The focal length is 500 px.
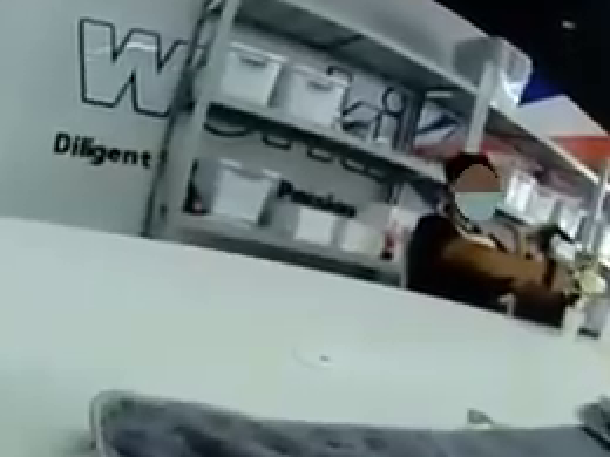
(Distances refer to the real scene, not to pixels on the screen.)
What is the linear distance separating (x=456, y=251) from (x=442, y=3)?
244.2 cm

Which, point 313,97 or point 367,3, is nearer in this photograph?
point 313,97

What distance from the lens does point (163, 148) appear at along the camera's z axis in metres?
2.61

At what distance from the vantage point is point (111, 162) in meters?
2.49

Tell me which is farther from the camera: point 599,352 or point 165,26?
point 165,26

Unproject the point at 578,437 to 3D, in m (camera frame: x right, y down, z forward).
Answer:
(0.301, 0.203, 0.443)

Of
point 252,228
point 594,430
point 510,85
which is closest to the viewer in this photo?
point 594,430

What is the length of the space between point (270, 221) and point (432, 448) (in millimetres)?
2422

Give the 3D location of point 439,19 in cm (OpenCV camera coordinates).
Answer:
(98.5, -155.7, 332.5)

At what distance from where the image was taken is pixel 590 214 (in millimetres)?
3492

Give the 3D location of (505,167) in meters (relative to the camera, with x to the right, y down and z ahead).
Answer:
(1.333, -0.459, 3.144)

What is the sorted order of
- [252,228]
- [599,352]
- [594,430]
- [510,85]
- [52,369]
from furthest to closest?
1. [510,85]
2. [252,228]
3. [599,352]
4. [594,430]
5. [52,369]

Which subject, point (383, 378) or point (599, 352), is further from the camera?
point (599, 352)

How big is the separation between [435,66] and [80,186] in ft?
6.56

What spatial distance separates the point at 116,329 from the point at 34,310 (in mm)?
84

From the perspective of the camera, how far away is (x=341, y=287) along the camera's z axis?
1.07m

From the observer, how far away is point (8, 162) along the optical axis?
2216 mm

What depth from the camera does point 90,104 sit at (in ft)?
7.85

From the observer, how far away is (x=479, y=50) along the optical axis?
2.96 metres

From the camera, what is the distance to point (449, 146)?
330.5cm

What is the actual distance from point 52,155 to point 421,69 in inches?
80.19

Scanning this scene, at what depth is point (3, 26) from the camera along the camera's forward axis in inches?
81.08

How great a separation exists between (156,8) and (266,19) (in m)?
0.59
